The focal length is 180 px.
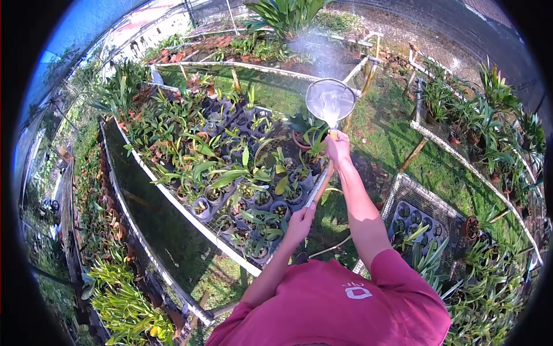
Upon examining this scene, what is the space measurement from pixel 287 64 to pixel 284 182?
1.208m

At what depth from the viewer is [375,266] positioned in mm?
309

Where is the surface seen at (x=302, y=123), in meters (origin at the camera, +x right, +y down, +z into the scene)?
(0.086, -0.289, 0.923)

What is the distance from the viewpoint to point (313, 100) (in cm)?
64.1

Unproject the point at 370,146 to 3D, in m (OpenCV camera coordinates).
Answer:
(0.886, -0.326, 1.724)

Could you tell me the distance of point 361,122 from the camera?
72.52 inches

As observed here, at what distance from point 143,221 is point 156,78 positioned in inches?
109.39

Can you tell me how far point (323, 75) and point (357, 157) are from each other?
910 mm

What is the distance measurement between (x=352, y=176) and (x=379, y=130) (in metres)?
1.663

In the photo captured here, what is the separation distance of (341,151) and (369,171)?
4.290ft

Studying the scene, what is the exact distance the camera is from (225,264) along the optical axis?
133.9cm

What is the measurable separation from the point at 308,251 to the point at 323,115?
3.508ft

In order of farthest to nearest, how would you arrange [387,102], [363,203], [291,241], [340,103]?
[387,102] → [340,103] → [291,241] → [363,203]

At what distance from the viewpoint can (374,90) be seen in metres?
2.037

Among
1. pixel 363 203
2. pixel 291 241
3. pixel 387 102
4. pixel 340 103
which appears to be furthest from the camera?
pixel 387 102

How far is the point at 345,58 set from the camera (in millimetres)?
1406

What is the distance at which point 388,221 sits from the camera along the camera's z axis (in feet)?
2.813

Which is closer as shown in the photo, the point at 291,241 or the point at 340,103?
the point at 291,241

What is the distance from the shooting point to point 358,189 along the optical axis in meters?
0.444

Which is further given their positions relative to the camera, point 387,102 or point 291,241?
point 387,102

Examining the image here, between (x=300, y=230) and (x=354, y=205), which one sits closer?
(x=354, y=205)

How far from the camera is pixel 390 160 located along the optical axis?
1632mm

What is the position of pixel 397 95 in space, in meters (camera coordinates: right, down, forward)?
(1.587, -1.180, 1.990)
